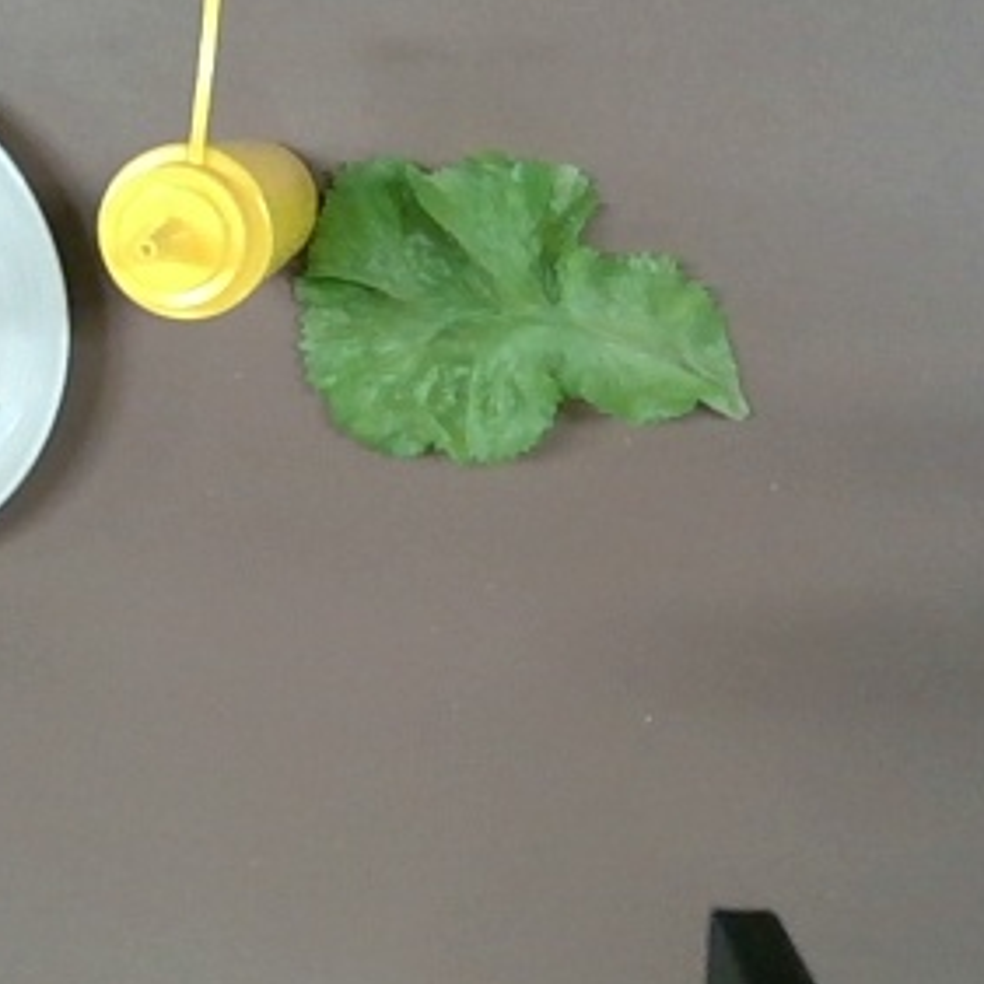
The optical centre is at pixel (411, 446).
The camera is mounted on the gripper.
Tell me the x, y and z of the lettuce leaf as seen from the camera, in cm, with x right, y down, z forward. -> 1.8, -4.8, 49.7
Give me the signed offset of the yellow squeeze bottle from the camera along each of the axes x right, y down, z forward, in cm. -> -5.4, -6.0, 35.3
